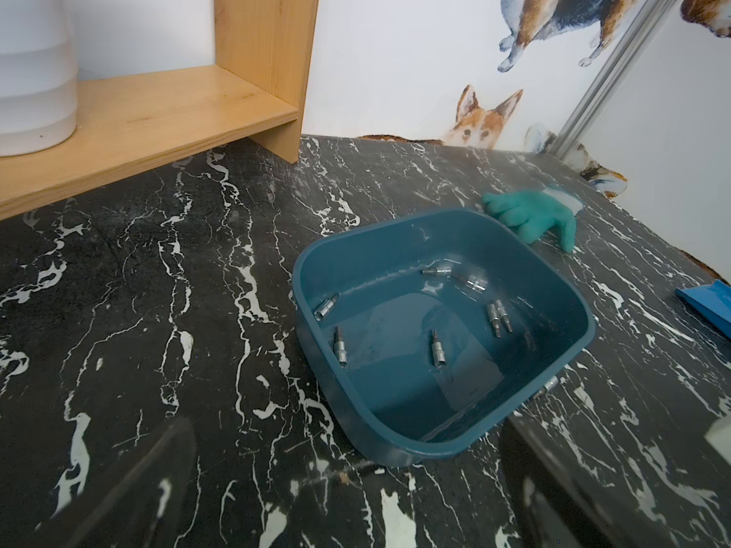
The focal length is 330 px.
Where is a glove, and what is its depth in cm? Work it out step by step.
Position in the image: (529, 211)
Edges: (483, 203), (576, 223)
Apparent size = sqrt((576 - 483)**2 + (223 - 203)**2) = 95 px
True size ~ 14.3 cm
Depth = focal length * true size / apparent size = 330 * 14.3 / 95 = 49.7 cm
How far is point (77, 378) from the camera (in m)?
0.21
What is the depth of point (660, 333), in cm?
39.2
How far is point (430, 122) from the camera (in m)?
0.63
